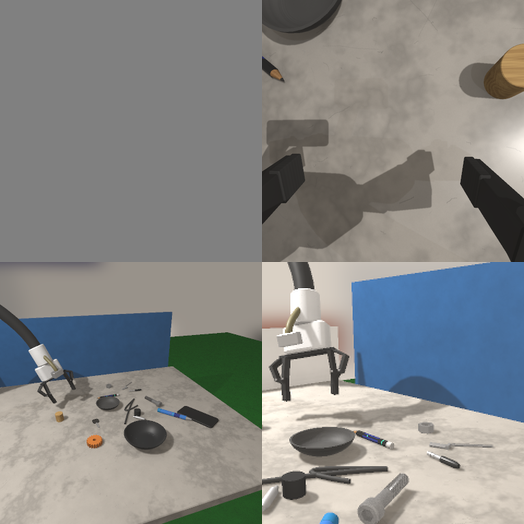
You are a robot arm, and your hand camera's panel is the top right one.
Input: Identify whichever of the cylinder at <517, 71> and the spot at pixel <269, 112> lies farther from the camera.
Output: The spot at pixel <269, 112> is further away.
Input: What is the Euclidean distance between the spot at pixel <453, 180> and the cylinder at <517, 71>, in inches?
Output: I get 3.6 inches.
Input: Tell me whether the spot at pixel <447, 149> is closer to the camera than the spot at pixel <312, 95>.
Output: Yes
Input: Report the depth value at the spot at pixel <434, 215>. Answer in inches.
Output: Close to 5.7 inches.
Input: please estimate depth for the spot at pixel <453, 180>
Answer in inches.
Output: It's 5.6 inches away.
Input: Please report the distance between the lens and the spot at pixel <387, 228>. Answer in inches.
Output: About 5.9 inches.
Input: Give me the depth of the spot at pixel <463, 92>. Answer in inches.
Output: That's 5.7 inches.
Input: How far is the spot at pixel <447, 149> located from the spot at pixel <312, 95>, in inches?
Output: My estimate is 5.5 inches.
